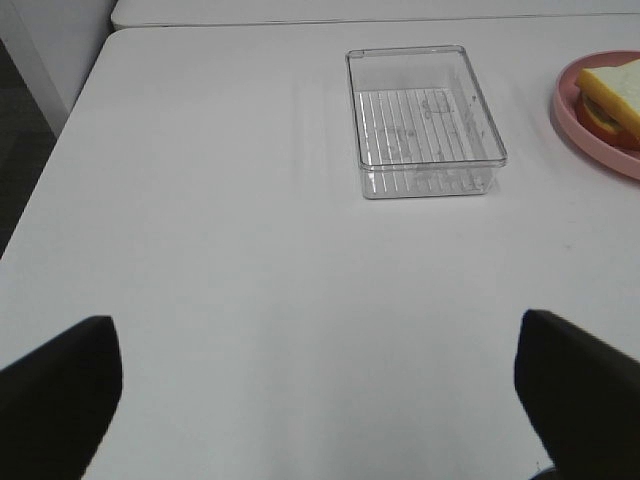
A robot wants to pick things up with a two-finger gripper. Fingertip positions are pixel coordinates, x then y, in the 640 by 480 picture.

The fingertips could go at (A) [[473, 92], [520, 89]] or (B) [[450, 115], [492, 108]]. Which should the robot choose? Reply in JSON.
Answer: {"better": "B", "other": "finger_hits_object"}

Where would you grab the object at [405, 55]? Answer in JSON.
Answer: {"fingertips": [[450, 122], [498, 117]]}

